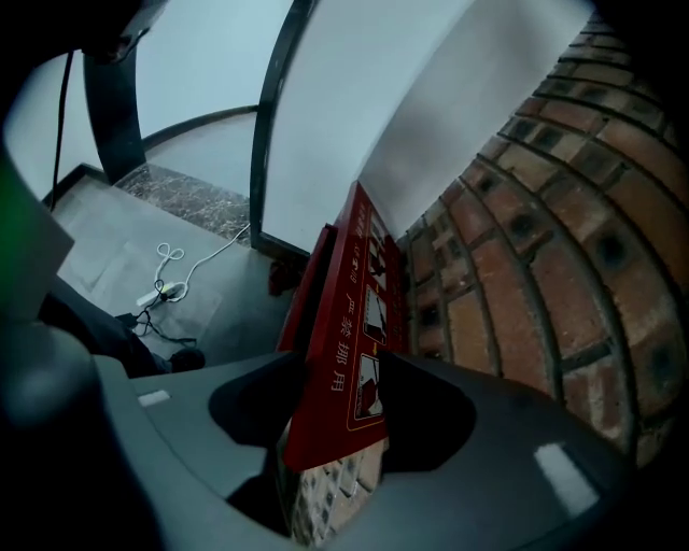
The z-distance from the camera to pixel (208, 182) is 38 inches.
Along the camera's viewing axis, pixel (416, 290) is 12 inches out.
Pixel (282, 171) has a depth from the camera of 20 inches.
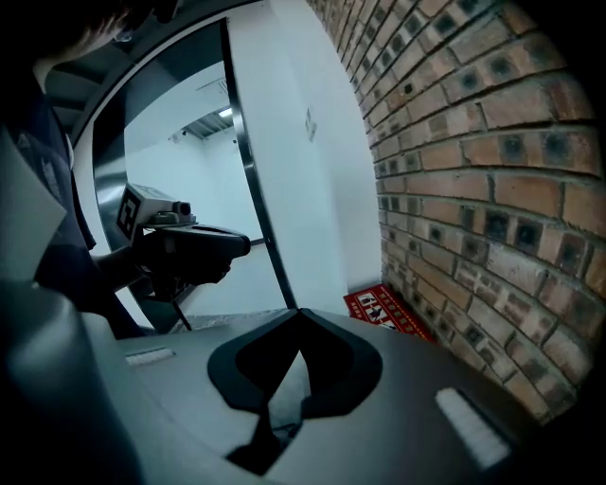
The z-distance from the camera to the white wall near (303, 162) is 26 inches.
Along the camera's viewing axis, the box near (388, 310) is 17 inches out.
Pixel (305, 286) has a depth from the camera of 34 inches.
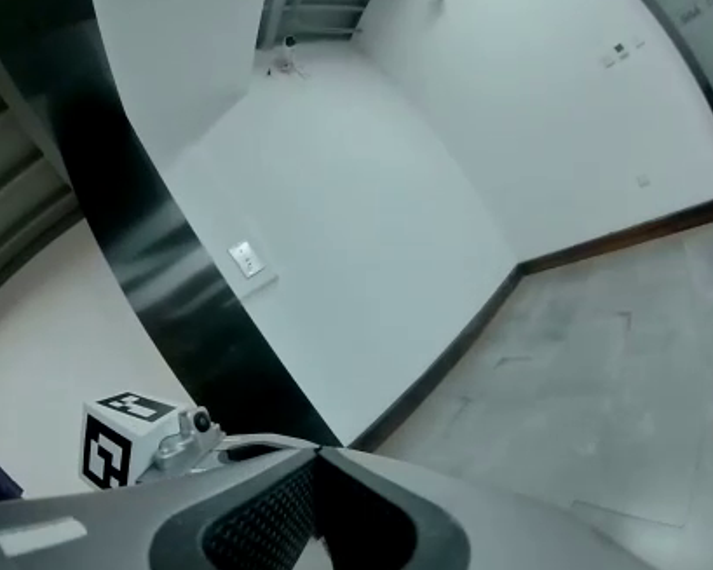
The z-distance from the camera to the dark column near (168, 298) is 39 inches.
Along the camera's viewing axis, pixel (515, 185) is 89 inches out.
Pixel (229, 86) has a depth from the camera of 64 inches.
